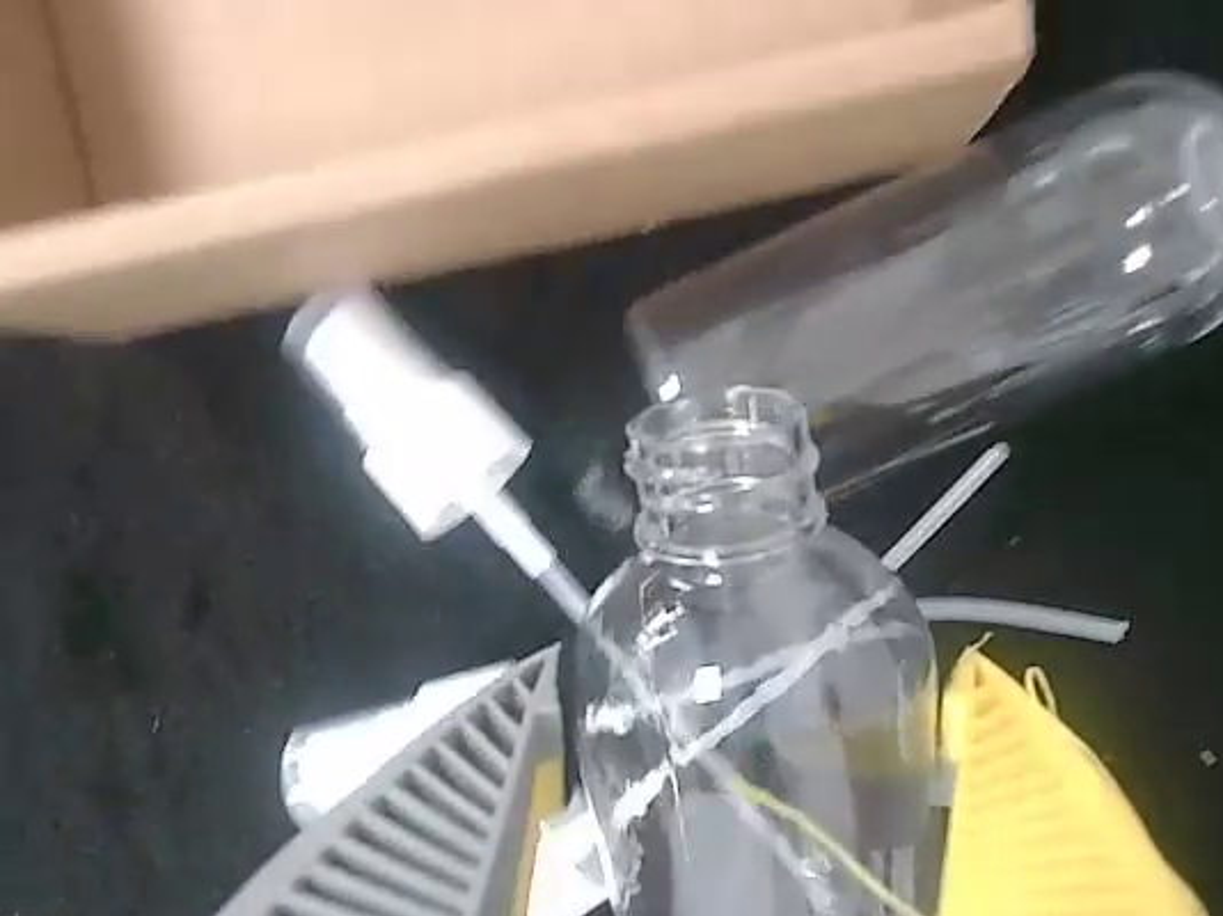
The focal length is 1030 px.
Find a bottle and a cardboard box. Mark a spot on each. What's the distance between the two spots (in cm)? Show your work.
Bottle: at (756, 711), depth ≈ 11.3 cm
Cardboard box: at (216, 159), depth ≈ 24.2 cm
Offset across the image ≈ 16.4 cm
Depth offset = 24.2 − 11.3 = 12.9 cm
Distance = √(offset across the image² + depth offset²) = √(16.4² + 12.9²) = 20.9 cm
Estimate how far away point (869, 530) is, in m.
0.221
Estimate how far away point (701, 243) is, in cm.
22.9
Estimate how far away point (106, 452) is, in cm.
25.0
